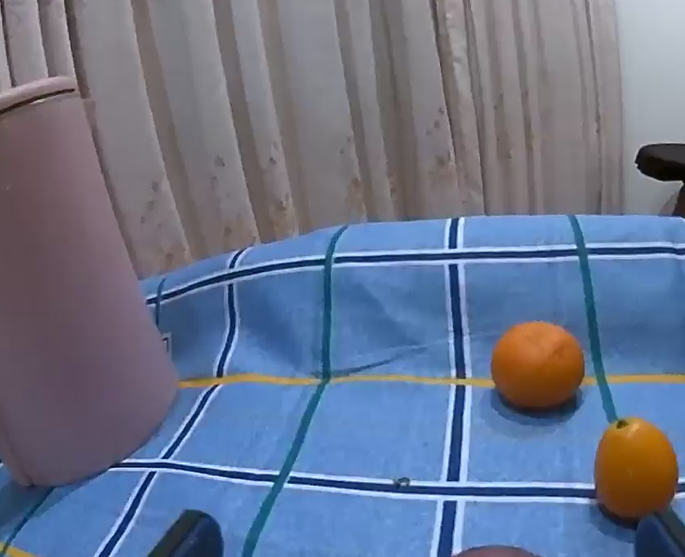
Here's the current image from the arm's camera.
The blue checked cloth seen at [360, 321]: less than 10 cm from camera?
No.
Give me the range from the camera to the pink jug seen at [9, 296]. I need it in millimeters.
218
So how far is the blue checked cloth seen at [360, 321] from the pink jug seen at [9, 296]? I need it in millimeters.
202
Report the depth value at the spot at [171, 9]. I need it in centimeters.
82.0
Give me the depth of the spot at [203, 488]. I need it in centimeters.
22.0
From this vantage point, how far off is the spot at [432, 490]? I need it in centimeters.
19.1
